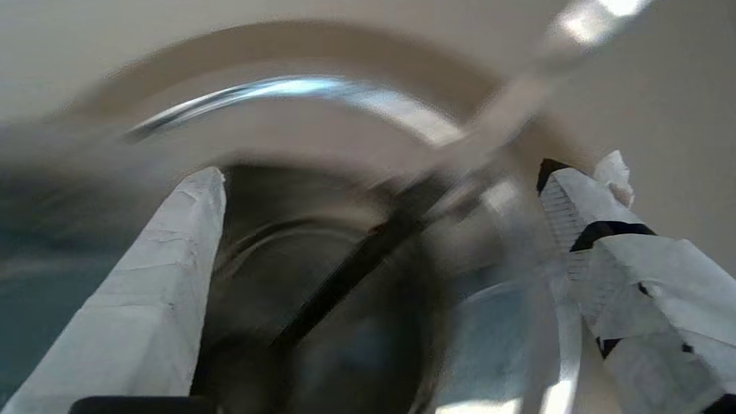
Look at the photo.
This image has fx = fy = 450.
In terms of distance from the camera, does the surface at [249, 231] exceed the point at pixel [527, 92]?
no
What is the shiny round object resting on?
A pale, plain surface
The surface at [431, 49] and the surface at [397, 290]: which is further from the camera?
the surface at [431, 49]
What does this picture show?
A blurry close-up from a gripper with two white-wrapped fingers, showing a shiny round metal or glass object with a long utensil-like item across it on a pale surface.
